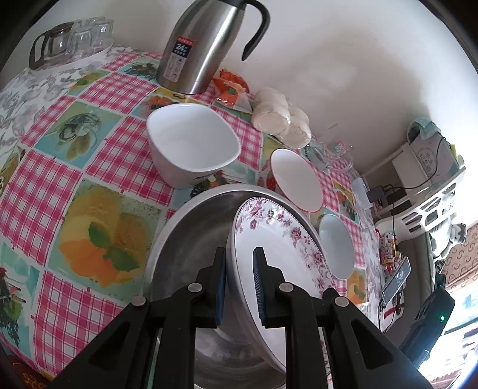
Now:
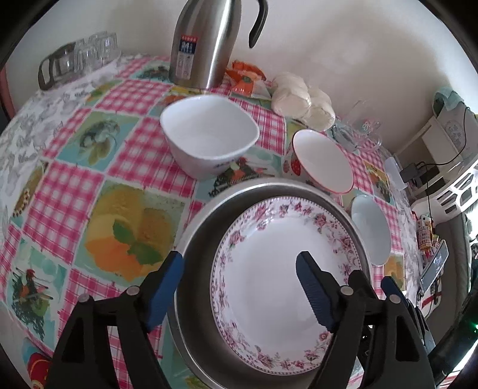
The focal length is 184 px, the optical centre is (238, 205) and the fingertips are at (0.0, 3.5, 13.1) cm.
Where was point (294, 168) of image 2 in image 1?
[269, 186]
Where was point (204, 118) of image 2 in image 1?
[189, 127]
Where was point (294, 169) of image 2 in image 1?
[269, 186]
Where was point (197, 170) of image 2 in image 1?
[176, 179]
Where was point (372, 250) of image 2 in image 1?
[336, 264]
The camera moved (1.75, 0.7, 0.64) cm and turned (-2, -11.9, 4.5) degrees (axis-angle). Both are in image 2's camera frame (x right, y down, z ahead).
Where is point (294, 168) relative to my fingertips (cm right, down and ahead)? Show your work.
In image 1: (269, 186)
Lens distortion: too large to triangulate
Estimated depth ≈ 22.2 cm
Right of the camera ≈ 7.2 cm
Down from the camera ≈ -4.7 cm
From the fingertips = (right, down, depth) − fingertips = (7.2, -4.7, 22.2) − (0.0, 3.5, 13.1) = (7.2, -8.2, 9.1) cm
Between the fingers? no
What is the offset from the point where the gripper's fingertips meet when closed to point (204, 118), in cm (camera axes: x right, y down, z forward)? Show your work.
In image 1: (189, 127)
Lens distortion: too large to triangulate
Estimated depth ≈ 23.7 cm
Right of the camera ≈ -4.8 cm
Down from the camera ≈ -12.3 cm
From the fingertips = (right, down, depth) − fingertips = (-4.8, -12.3, 23.7) − (0.0, 3.5, 13.1) = (-4.8, -15.8, 10.6) cm
Between the fingers? no
